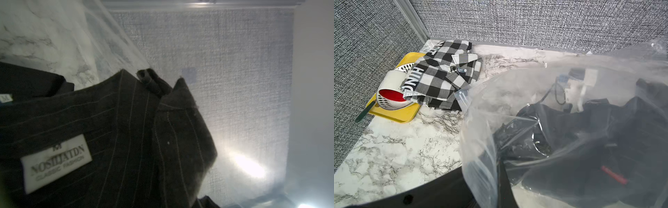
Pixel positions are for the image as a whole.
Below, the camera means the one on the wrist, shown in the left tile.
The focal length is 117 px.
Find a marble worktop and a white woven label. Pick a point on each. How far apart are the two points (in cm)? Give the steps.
Marble worktop: pixel (36, 35), depth ≈ 17.2 cm
White woven label: pixel (55, 162), depth ≈ 6.9 cm
Offset across the image ≈ 18.3 cm
Depth offset = 17.2 − 6.9 = 10.3 cm
Distance = √(offset across the image² + depth offset²) = √(18.3² + 10.3²) = 21.0 cm
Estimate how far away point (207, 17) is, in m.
0.498
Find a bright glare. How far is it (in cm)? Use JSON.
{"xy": [247, 165], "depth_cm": 65.3}
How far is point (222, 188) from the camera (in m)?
0.647
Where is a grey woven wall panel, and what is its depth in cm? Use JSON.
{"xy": [235, 71], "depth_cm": 55.5}
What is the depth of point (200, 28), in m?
0.502
